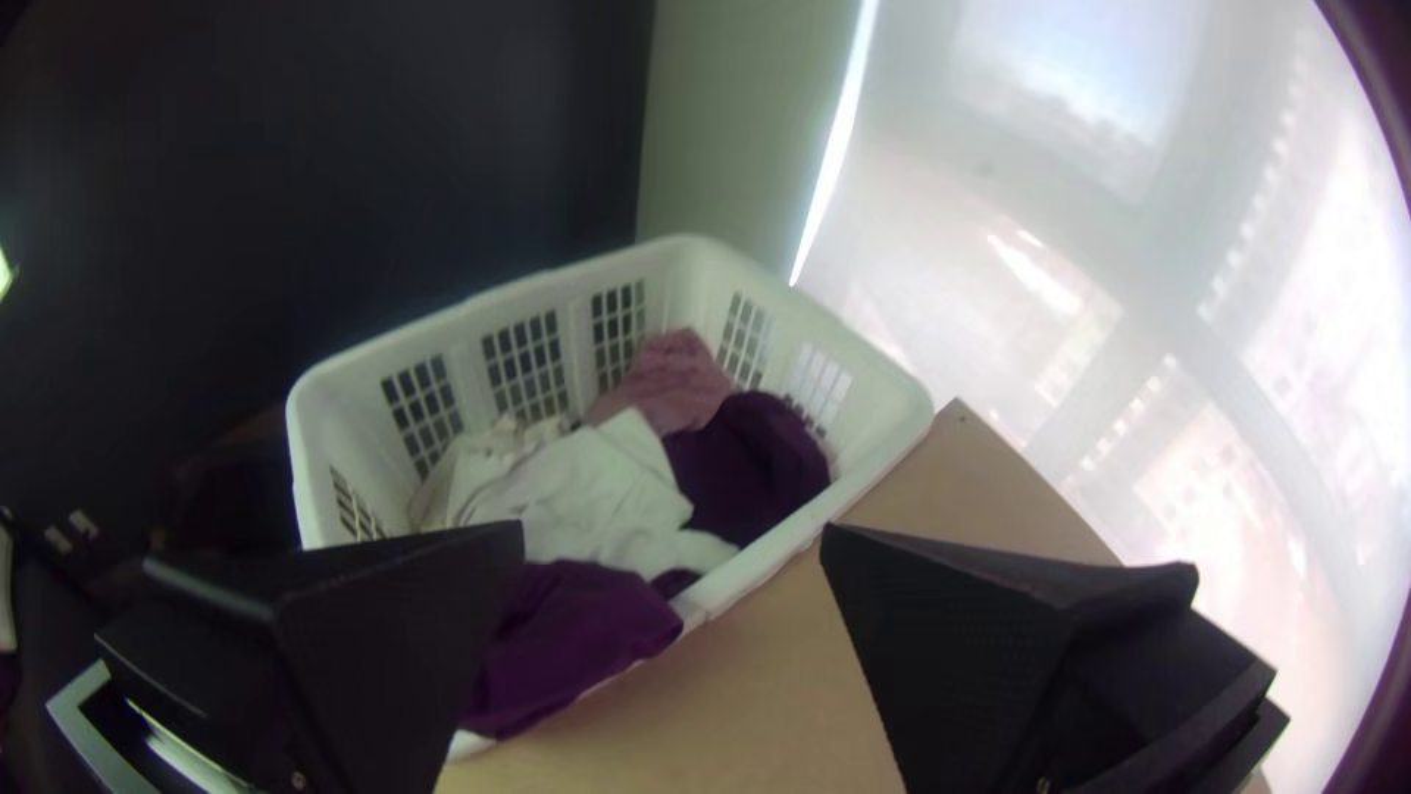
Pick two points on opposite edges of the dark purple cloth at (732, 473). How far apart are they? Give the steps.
Actual size ≈ 15.8 cm
Endpoints: (690, 501), (804, 428)
Size in pixels = √((804 − 690)² + (501 − 428)²) = 135 px
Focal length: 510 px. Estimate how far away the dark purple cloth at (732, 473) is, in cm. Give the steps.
Depth = focal length × actual size ÷ size in pixels = 510 × 15.8 ÷ 135 = 59.7 cm
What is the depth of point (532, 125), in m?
0.959
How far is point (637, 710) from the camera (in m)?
0.269
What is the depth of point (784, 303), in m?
0.588
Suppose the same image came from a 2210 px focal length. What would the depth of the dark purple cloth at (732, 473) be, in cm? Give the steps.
Depth = focal length × actual size ÷ size in pixels = 2210 × 15.8 ÷ 135 = 258.7 cm
